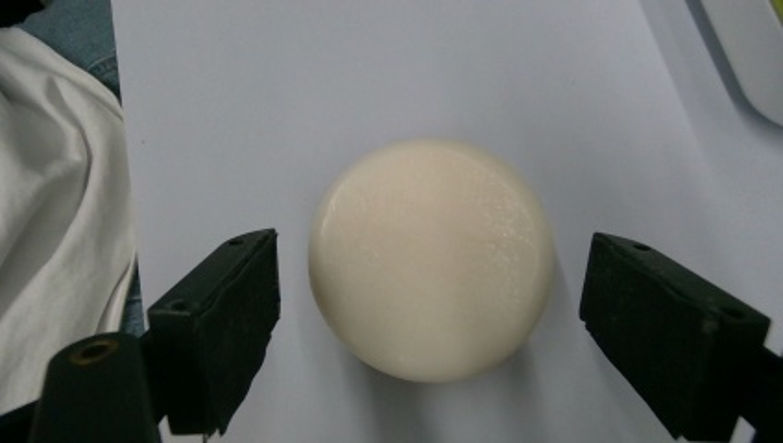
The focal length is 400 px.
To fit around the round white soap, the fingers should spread 63 mm.
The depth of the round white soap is 105 mm.
